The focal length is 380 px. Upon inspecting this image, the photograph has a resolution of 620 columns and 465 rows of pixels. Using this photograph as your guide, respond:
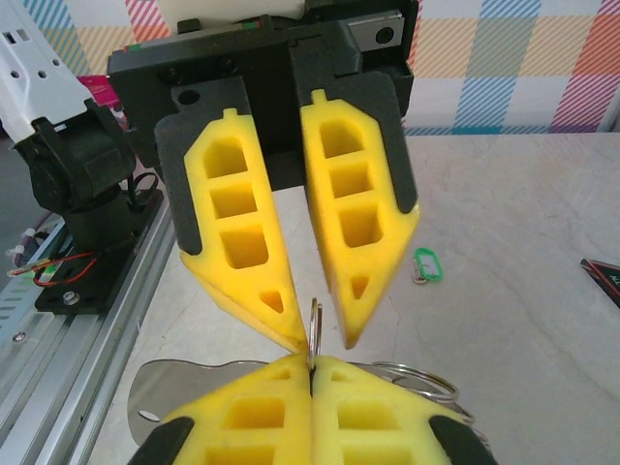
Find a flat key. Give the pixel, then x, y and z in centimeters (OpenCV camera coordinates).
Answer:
[184,388], at (-9.4, 12.0, 29.4)

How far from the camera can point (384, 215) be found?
0.098 metres

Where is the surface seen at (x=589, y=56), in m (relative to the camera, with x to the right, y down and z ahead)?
(0.455, -0.284, 0.604)

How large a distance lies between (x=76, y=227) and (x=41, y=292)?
0.239ft

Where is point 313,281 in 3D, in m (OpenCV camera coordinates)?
(0.008, 0.048, 0.381)

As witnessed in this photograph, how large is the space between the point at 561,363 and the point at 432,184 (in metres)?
0.270

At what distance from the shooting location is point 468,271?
0.385 meters

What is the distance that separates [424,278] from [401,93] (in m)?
0.271

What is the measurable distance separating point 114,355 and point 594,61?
78.9 centimetres

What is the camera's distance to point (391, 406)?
0.226ft

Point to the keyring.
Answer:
(315,322)

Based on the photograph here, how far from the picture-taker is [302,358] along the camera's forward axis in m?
0.088

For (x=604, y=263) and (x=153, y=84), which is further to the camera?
(x=604, y=263)

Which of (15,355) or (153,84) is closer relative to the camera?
(153,84)

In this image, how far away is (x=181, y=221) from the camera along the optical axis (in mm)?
96

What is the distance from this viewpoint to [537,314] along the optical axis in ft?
1.123

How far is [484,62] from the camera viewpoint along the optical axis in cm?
60.8

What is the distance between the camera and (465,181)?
1.690ft

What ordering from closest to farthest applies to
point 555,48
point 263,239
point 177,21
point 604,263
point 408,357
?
1. point 263,239
2. point 177,21
3. point 408,357
4. point 604,263
5. point 555,48
